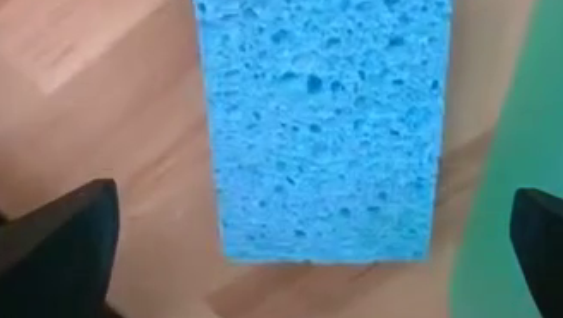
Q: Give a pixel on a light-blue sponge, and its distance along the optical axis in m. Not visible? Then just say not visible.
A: (325,74), 0.14 meters
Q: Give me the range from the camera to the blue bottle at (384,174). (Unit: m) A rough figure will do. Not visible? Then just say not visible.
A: not visible
